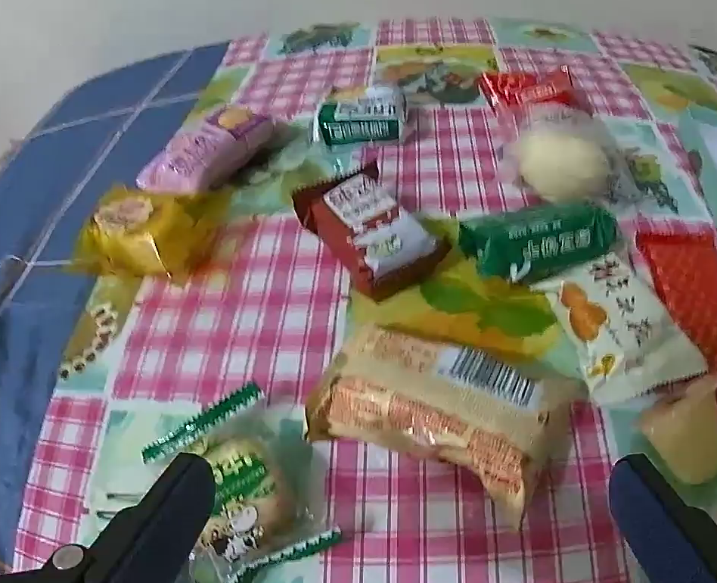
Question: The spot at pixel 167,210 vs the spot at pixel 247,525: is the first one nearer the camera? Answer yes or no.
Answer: No

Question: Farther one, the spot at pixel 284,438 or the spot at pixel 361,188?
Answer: The spot at pixel 361,188

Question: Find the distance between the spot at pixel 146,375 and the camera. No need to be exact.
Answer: About 227 millimeters

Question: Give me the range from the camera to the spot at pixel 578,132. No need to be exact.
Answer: About 236 millimeters

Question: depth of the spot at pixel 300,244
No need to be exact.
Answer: About 271 millimeters

